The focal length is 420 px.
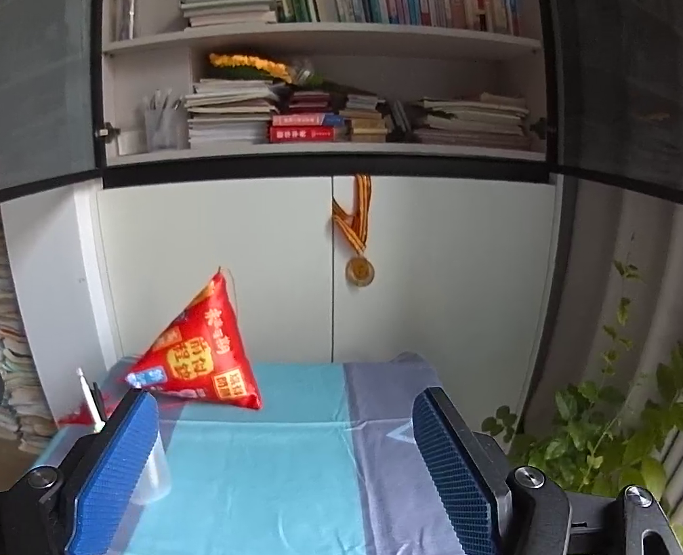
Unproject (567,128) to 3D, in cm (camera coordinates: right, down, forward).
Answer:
(53.5, -34.0, 82.7)

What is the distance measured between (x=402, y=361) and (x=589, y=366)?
1.583 ft

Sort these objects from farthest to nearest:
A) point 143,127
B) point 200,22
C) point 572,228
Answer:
point 572,228 > point 143,127 > point 200,22

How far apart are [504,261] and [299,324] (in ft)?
1.63

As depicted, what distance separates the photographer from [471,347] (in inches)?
38.90

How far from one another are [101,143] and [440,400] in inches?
36.47

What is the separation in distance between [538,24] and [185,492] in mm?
1135

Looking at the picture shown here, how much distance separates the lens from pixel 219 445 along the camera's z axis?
51.7cm

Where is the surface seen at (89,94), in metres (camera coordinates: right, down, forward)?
(-0.541, -0.411, 0.734)

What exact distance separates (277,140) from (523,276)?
0.64 metres

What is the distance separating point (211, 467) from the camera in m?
0.48

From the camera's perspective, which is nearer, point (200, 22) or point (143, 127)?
point (200, 22)

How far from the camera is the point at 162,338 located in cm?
56.9

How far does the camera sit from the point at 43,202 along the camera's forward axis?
0.73m

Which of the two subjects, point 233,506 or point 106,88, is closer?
point 233,506

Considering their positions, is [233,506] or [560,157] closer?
[233,506]

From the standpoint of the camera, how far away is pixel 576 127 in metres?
0.80

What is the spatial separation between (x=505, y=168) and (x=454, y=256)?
0.23 meters

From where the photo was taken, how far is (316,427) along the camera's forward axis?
1.865 feet

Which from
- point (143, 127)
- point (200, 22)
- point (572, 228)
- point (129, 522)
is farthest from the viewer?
point (572, 228)

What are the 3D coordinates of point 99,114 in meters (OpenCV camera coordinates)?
(-0.520, -0.365, 0.757)

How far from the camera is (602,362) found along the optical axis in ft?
2.60

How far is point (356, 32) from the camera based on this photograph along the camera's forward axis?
79.9 centimetres
